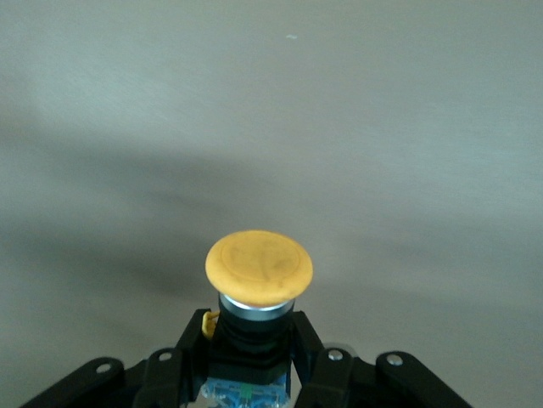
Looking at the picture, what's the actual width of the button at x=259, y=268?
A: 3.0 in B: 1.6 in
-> B
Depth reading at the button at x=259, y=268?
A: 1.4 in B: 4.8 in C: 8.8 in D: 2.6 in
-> B
